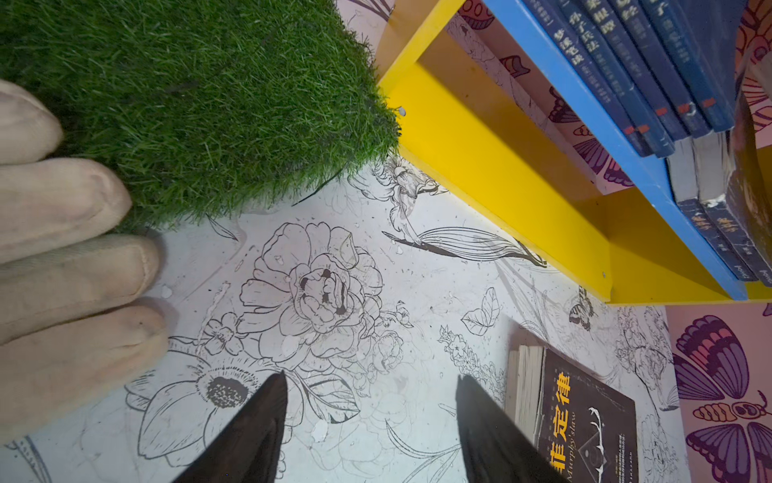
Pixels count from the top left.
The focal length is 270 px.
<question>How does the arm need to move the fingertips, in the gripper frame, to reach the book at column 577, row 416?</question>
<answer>Right: 8.7 in, down: 7.9 in, forward: 4.4 in</answer>
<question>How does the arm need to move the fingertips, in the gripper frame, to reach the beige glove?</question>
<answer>Left: 5.2 in, up: 1.9 in, forward: 2.0 in</answer>
